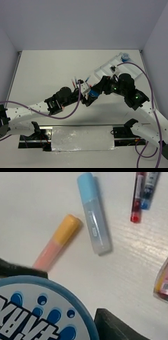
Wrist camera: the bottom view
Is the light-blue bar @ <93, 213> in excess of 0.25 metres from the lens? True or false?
True
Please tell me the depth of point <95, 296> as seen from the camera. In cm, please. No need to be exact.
40 centimetres
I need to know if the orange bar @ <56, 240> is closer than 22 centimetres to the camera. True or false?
False
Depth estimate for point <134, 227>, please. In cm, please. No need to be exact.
39 centimetres
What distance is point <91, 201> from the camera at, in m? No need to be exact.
0.42 metres
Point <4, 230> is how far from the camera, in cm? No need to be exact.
53 centimetres
